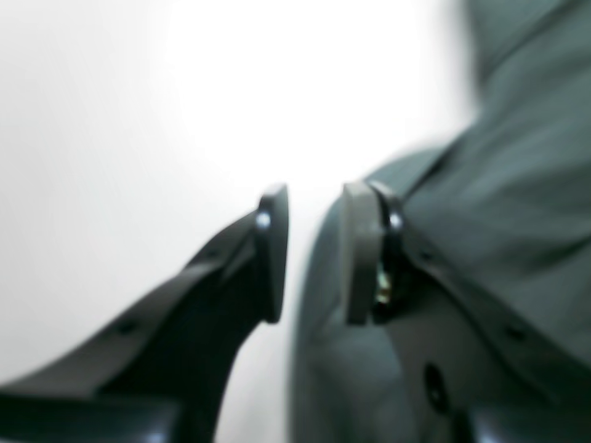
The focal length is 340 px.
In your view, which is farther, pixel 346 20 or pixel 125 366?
pixel 346 20

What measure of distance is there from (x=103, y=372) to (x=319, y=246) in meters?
0.158

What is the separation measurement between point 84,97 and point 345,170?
173 mm

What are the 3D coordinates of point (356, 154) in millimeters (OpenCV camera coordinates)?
(39, -42, 210)

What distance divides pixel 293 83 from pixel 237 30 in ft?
0.168

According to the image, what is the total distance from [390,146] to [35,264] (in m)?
0.232

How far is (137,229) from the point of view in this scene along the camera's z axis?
214mm

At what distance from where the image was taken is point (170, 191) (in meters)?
0.215

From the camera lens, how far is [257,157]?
0.214 m

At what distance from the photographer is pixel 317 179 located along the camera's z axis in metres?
0.210

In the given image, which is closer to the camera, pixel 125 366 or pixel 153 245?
pixel 125 366

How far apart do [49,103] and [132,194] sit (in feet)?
0.265

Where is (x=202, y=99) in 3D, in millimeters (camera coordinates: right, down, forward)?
(-59, -78, 220)

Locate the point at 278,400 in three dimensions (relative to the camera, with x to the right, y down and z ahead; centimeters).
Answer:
(-1.0, 10.6, 19.7)

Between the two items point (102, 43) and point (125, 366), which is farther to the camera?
point (102, 43)

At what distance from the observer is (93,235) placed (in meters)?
0.216

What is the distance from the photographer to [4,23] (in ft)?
0.753

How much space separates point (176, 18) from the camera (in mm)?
224

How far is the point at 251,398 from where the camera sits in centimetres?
19.8

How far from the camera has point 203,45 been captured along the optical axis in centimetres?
22.2

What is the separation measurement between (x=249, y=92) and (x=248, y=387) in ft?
0.598
